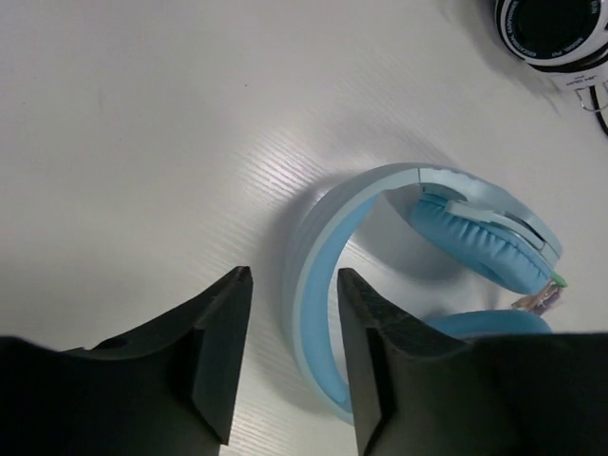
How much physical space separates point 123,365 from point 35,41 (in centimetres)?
23.4

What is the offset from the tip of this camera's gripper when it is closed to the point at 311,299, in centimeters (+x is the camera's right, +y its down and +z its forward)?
(0.9, 2.5, 8.3)

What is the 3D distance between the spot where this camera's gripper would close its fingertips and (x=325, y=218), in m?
0.082

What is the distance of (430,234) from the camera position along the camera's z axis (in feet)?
0.888

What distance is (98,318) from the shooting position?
0.220m

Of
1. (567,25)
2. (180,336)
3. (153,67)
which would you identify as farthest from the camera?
(567,25)

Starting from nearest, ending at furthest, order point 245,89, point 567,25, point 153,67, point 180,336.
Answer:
point 180,336 < point 153,67 < point 245,89 < point 567,25

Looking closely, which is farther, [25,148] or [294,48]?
[294,48]

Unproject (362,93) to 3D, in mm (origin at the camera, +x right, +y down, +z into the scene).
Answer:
(43, -109, 288)

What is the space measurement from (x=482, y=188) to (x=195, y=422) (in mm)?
223

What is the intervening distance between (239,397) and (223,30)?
248mm

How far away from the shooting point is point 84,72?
212mm

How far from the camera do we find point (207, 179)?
0.797 feet

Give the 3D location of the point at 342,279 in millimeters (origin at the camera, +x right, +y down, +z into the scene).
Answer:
(12, 16, 128)

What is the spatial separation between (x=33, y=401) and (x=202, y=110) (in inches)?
9.01

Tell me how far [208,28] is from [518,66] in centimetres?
29.7

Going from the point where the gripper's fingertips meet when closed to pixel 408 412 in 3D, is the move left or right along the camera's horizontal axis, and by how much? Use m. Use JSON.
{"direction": "right", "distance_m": 0.021}

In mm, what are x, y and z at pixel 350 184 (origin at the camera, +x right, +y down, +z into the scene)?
(28, -31, 237)

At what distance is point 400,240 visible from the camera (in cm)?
30.7

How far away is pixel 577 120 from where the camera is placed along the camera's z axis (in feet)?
1.309

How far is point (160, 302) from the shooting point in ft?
0.767

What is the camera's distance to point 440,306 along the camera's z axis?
328 mm

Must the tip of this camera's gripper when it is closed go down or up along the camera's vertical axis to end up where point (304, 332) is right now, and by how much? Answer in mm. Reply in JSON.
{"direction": "down", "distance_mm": 46}

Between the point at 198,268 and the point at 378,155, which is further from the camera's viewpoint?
the point at 378,155

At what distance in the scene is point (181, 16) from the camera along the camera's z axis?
9.16 inches

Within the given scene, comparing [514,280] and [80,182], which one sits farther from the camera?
[514,280]

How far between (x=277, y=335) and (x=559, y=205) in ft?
1.085
